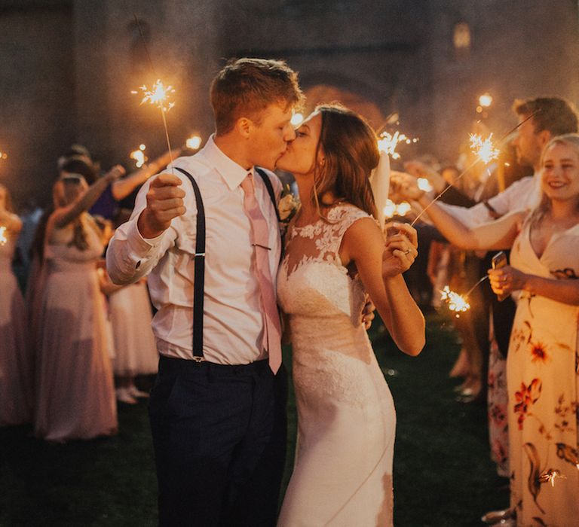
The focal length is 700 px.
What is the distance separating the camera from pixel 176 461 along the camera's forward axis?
7.80 feet

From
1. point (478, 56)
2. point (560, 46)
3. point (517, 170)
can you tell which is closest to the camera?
point (517, 170)

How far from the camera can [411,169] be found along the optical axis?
14.3ft

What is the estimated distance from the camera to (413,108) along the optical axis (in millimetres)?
20500

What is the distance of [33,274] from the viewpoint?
18.7 ft

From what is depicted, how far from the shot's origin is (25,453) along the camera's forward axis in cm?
512

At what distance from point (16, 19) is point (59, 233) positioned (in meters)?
19.2

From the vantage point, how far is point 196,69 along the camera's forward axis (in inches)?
735

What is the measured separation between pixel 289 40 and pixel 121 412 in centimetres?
1582

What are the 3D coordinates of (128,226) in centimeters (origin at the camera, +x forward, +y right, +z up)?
(227, -52, 12)

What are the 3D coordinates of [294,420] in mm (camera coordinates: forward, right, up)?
(5652, 39, -1261)

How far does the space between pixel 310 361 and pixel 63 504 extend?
2416mm

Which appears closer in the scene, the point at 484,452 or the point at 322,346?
the point at 322,346

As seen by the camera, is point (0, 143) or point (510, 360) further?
point (0, 143)

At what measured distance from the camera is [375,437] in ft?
8.14

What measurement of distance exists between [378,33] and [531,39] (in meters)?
4.82

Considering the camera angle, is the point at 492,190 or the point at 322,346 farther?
the point at 492,190

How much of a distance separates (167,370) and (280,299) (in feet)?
1.60

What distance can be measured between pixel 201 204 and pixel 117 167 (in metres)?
2.77

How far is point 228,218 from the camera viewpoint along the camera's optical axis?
8.11ft

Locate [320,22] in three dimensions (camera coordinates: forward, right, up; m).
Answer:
(19.94, 0.89, 6.82)

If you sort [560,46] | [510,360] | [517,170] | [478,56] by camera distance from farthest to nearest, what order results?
[478,56] → [560,46] → [517,170] → [510,360]

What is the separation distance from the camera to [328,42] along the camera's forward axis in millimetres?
19984
